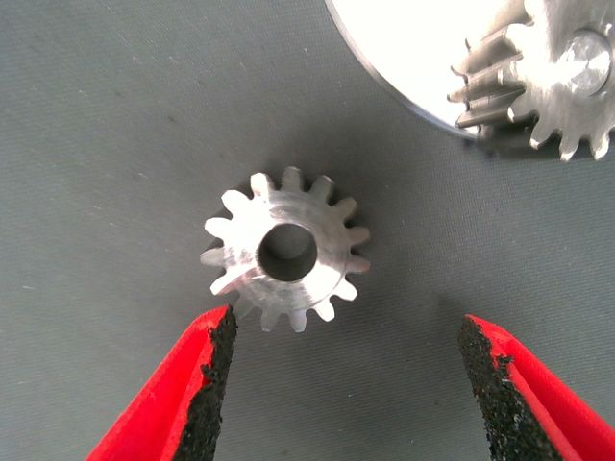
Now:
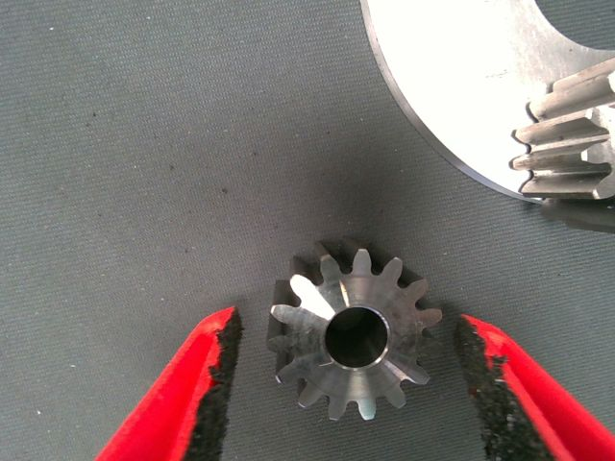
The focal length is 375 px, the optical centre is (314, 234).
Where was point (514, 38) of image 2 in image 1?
out of view
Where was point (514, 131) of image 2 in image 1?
[453, 64]
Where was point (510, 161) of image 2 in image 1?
[448, 93]
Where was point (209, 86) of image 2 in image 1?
[155, 12]
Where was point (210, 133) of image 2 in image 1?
[157, 59]
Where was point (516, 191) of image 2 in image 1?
[453, 124]
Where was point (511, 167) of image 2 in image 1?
[448, 98]
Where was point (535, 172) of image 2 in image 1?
[471, 103]
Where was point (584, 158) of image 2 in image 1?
[500, 77]
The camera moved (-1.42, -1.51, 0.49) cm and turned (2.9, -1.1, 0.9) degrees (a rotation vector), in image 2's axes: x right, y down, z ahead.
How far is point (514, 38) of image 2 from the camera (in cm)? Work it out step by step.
Same point in image 1: out of view, so can't triangulate
Estimated depth ≈ 9.9 cm
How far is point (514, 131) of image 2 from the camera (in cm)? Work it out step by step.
Same point in image 1: (453, 64)
Lens distortion: small
Corrected for the turn = (453, 64) rotated by (-2.9, 1.1, -0.9) degrees = (456, 83)
Shift in x = 456 - 514 = -58 px
Pixels from centre = 456 - 314 = 142 px
Depth = (focal length × move right - pixels from centre × move ahead) / shift = (375 × (-1.42) - 142 × 0.49) / (-58) = (-532.5 - 69.58) / (-58) = -602.08 / (-58) = 10.4 cm
